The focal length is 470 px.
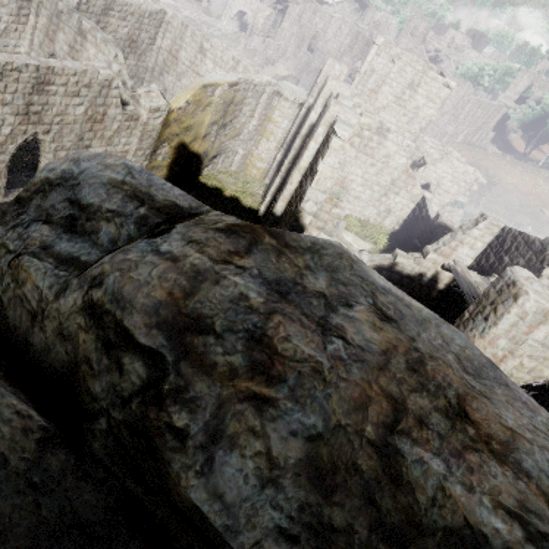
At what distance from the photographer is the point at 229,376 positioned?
67.7 inches

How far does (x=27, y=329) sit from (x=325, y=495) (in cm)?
154

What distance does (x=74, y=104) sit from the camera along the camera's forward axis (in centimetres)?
1780

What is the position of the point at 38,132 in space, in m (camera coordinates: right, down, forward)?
(-9.21, -5.56, 17.38)

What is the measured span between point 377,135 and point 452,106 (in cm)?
3424

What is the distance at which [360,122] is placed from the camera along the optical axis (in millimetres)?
19918

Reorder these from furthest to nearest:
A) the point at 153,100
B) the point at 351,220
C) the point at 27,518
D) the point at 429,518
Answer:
the point at 351,220 → the point at 153,100 → the point at 27,518 → the point at 429,518

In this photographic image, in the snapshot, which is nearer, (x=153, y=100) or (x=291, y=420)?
(x=291, y=420)

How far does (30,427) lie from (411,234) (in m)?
30.7

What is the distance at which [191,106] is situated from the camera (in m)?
23.4

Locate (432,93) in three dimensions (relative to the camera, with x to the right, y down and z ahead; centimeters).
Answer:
(1071, -1248, 3209)

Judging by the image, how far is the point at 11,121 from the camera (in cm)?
1613

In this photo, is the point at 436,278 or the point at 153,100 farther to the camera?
the point at 436,278

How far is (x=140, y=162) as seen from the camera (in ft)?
75.0

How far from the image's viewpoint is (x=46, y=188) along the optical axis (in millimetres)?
2522

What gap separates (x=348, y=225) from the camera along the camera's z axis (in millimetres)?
31118

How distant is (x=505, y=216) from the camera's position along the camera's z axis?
56.3m

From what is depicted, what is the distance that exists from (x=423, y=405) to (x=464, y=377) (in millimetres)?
233

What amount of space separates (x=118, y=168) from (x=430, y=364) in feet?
5.71

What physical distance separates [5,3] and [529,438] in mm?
28782

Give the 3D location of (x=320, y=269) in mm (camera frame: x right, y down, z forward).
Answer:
(192, -29, 2017)

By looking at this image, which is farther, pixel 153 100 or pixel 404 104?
pixel 404 104

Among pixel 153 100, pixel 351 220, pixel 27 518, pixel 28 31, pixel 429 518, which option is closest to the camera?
pixel 429 518
